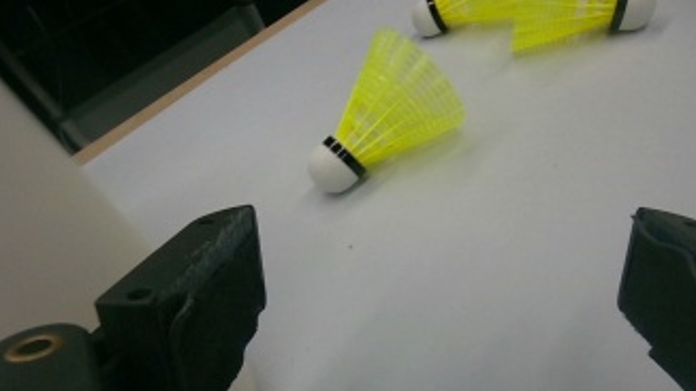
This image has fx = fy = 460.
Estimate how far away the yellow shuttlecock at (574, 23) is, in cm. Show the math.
Actual size ≈ 7.6 cm
Opposite edges: (515, 23), (645, 23)
Apparent size = 645 − 515 = 130 px
Depth = focal length × actual size ÷ apparent size = 460 × 7.6 ÷ 130 = 26.9 cm
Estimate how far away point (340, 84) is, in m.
0.346
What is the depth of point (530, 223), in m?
0.196
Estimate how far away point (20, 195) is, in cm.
10.2
